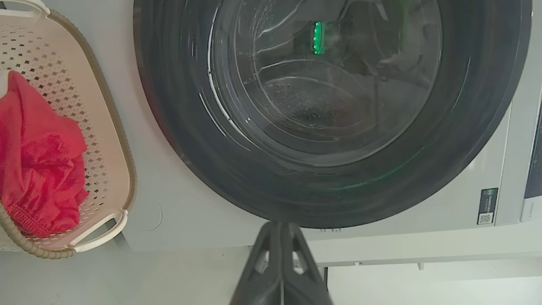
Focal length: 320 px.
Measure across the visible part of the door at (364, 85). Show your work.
Real size ≈ 43.6 cm
Opposite edges: (143, 85), (516, 85)
Size in pixels = 516 − 143 = 373 px
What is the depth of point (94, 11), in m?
0.396
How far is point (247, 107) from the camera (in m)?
0.444
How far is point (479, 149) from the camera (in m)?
0.390
